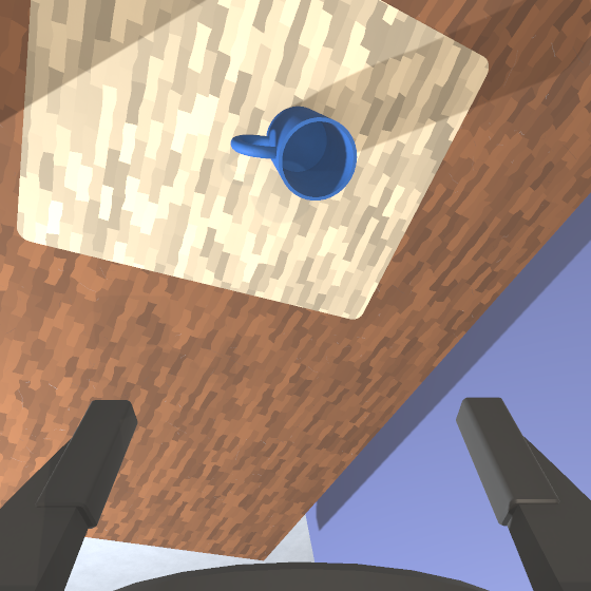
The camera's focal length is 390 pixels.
Where along the depth axis is the mug seen at 306,152, counting from the camera? Tell me briefly.
Roughly 0.408 m.
Does pixel 588,20 lie farther from the camera than pixel 391,335? Yes or no?
No
Which object, pixel 117,381 or pixel 177,158, has more distance to the camera? Answer in a sentence.
Pixel 117,381 is the farther one.
Estimate how far from the lens pixel 156,458 is. Answer in a sentence.
It's about 0.601 m away.
Which has the larger distance to the camera, pixel 408,327 or pixel 393,211? Answer in a sentence.
Pixel 408,327 is the more distant one.
In three-dimensional space, how far apart are the mug seen at 306,152 and pixel 408,327? Tell me briefly.
About 0.285 m, straight-line.
how far pixel 391,335 from pixel 588,20
Tell me briefly.
Estimated: 0.401 m.
